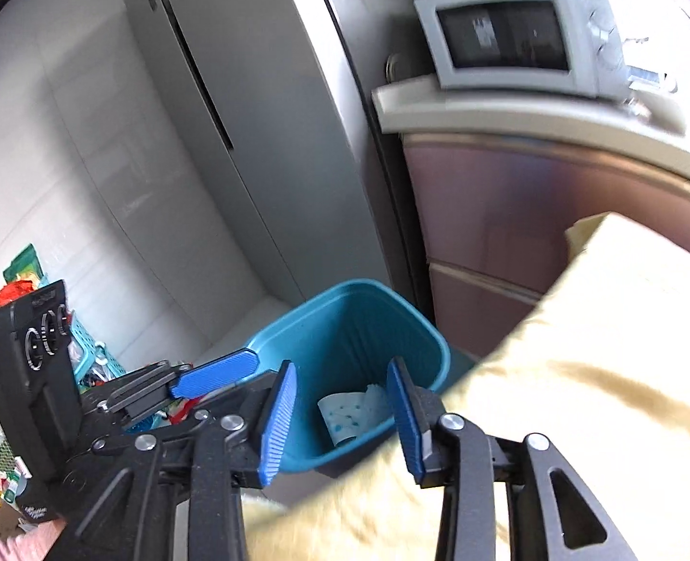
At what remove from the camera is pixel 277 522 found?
0.431ft

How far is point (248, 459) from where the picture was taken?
6.1cm

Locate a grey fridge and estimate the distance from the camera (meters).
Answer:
(251, 120), 0.657 meters

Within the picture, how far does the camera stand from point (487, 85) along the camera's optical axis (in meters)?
0.491

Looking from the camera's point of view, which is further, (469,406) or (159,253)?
(159,253)

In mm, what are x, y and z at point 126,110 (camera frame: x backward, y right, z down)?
(-835, -911, -735)

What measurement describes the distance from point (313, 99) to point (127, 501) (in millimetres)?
605

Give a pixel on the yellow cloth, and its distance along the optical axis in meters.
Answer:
(578, 347), 0.151 meters

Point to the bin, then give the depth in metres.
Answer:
(338,317), 0.386 metres

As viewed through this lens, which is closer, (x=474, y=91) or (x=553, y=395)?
(x=553, y=395)

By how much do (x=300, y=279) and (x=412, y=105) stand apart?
0.771 metres

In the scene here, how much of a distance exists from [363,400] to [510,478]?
1.194ft

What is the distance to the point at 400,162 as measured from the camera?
60.3cm

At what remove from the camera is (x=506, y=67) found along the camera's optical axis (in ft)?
1.412

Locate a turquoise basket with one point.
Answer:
(88, 359)

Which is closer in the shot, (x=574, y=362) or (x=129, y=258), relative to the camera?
(x=574, y=362)

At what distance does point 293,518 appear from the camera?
0.132 metres

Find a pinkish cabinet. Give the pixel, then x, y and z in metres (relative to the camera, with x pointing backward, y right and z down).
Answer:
(506, 212), at (-0.479, 0.298, -0.128)

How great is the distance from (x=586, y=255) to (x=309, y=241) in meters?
0.749

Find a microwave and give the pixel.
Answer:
(511, 39)

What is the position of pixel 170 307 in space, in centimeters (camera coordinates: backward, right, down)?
(-124.8, -84.4, 12.1)

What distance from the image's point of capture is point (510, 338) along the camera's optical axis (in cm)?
18.2

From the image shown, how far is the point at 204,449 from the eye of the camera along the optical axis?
0.058m
